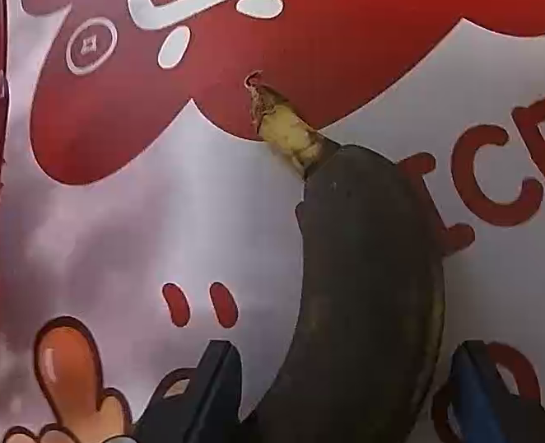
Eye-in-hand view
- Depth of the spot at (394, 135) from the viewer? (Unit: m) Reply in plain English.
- The photo places the spot at (394, 135) at a depth of 0.145 m.
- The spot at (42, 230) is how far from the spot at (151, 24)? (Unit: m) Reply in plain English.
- The real-world distance between the spot at (151, 24) and the spot at (42, 230) is approximately 0.089 m.
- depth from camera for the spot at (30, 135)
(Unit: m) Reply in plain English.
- Relative to the camera, the spot at (30, 135) sits at a depth of 0.185 m.
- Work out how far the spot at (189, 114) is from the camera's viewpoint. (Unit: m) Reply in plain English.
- Looking through the camera, the spot at (189, 114) is about 0.167 m away.
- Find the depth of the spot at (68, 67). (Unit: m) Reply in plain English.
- The distance from the camera to the spot at (68, 67) is 0.192 m.
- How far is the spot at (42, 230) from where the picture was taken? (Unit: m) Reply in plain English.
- The photo places the spot at (42, 230) at a depth of 0.168 m.
